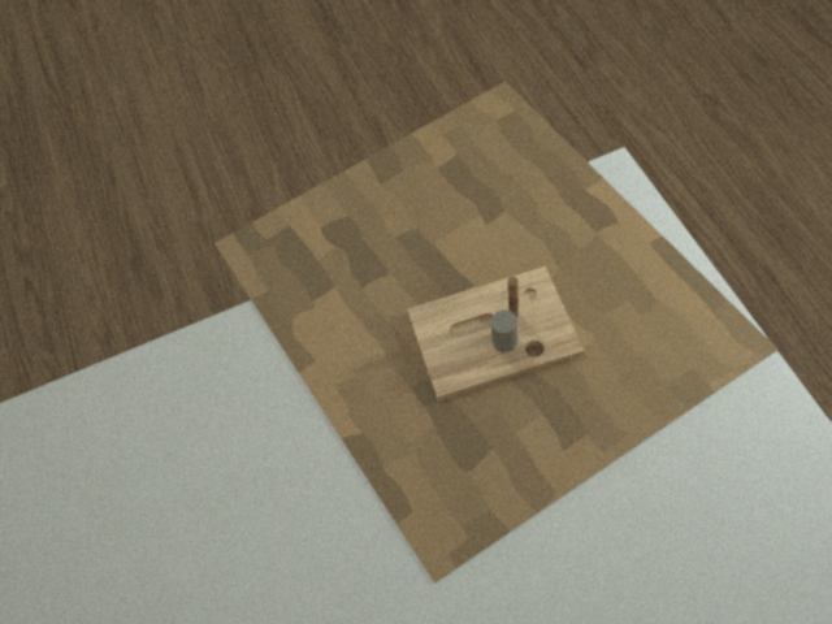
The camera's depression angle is 59 deg.
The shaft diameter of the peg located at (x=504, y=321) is 2.7 cm.
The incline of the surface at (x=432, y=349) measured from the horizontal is 0 deg.
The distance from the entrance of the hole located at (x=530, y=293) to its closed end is 0.5 cm.
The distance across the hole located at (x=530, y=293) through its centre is 1.4 cm.
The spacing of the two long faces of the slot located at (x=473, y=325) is 1.8 cm.
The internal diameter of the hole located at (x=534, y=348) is 2.0 cm.
